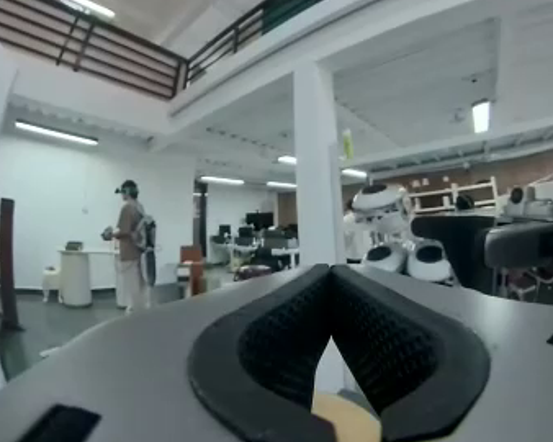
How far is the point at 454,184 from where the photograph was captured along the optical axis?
18.722 feet

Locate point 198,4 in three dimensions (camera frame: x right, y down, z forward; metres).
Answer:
(-1.801, -4.150, 3.714)

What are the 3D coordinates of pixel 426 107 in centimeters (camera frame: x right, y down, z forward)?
(223.6, -161.5, 298.2)

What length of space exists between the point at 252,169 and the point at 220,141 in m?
2.505

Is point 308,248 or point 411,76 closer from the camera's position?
point 308,248

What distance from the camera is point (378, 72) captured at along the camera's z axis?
2273mm

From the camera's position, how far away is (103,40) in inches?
109.14

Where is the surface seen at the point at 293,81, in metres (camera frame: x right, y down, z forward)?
(0.129, -1.302, 2.071)

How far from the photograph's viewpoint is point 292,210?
24.595 feet

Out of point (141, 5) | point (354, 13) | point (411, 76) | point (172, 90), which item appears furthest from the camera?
point (141, 5)

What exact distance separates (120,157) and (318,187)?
415.4 cm

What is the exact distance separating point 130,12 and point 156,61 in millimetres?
3946

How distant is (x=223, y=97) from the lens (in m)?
2.621

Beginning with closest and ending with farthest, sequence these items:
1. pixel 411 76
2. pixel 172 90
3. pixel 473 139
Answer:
pixel 473 139 < pixel 411 76 < pixel 172 90

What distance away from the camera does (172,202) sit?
5.117 metres

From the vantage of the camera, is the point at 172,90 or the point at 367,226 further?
the point at 172,90

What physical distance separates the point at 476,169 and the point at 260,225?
21.110 feet

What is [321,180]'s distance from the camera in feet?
5.898

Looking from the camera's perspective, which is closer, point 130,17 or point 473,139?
point 473,139

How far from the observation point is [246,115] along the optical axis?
363.6 centimetres

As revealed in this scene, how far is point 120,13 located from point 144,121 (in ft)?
16.508

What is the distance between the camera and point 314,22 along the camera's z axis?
159.5 cm

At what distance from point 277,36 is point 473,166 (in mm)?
6415
